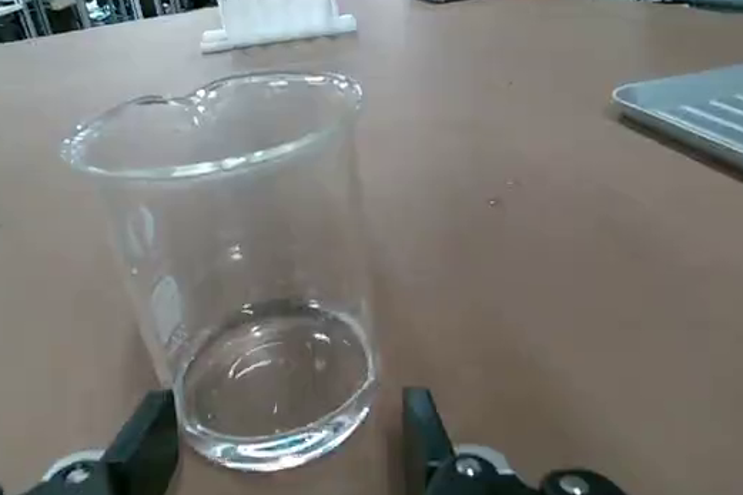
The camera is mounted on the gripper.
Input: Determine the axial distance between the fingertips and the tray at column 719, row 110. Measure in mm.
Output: 200 mm
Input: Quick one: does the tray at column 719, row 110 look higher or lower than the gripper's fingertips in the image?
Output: higher
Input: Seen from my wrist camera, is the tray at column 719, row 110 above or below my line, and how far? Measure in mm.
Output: 94 mm up
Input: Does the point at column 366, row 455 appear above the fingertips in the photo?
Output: no
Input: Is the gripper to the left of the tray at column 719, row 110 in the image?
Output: yes
